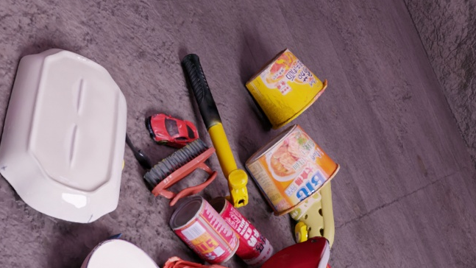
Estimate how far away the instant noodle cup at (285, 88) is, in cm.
134.8
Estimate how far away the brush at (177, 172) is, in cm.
102.4
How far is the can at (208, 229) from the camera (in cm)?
101.5
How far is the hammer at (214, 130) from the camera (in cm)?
113.5
